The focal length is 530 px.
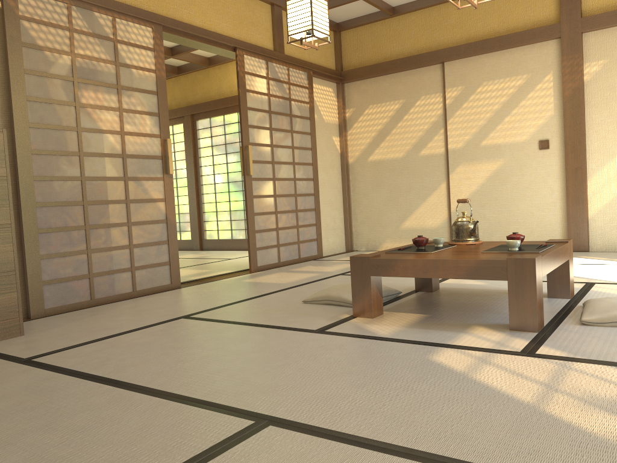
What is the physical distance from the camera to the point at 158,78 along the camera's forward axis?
4.52 metres

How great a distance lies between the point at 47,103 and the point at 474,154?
445 cm

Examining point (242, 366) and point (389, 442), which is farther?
point (242, 366)

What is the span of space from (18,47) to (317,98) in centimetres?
376

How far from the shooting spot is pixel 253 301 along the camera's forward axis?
3.78m

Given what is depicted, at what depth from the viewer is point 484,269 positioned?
8.57 ft

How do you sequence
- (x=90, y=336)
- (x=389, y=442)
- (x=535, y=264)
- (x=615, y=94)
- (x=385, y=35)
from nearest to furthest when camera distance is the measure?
(x=389, y=442) < (x=535, y=264) < (x=90, y=336) < (x=615, y=94) < (x=385, y=35)

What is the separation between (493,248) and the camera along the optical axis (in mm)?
3029

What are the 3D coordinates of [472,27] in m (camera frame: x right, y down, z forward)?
(1.85, -2.31, 6.06)

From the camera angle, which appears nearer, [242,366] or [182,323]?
[242,366]

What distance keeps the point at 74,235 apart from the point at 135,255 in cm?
55

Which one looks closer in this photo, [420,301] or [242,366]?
[242,366]

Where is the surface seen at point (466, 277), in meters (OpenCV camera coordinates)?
(0.79, 0.23, 2.67)

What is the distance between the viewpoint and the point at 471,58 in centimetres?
609

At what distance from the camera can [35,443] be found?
5.23 feet

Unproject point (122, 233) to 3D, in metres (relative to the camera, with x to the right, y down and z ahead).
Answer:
(-1.47, 0.01, 4.21)

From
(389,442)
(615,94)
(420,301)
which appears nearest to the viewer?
(389,442)

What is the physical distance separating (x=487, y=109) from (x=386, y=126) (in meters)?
1.28

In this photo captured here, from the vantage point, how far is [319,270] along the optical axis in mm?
5231

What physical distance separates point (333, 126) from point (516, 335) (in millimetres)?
4909

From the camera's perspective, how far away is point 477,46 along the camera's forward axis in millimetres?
5969

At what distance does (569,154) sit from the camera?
5515mm

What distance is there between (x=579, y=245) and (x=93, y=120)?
4.77 m
